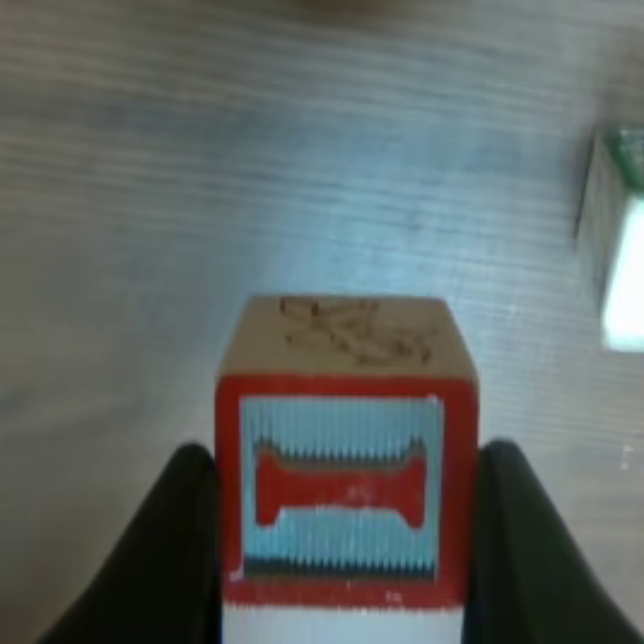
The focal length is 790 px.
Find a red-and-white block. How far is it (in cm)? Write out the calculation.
Location: (348, 394)
Endpoints: (220, 470), (473, 470)
Apparent size = 473 − 220 = 253 px
True size ≈ 2.9 cm
Depth = focal length × true size / apparent size = 790 × 2.9 / 253 = 9.1 cm
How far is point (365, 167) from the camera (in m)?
0.17
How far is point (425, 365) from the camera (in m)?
0.09
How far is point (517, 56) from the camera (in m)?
0.15
